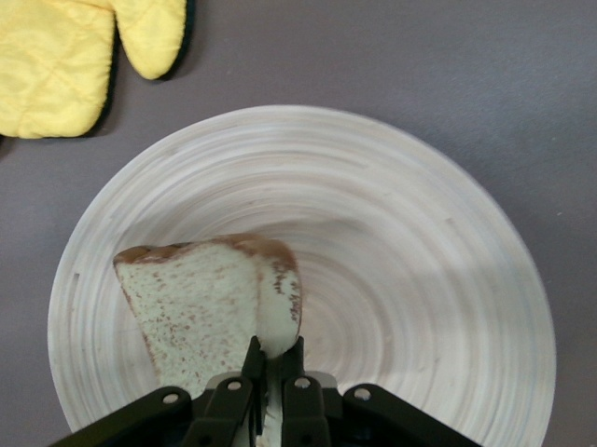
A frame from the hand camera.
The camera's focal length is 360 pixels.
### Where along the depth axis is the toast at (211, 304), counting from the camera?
About 7.4 inches

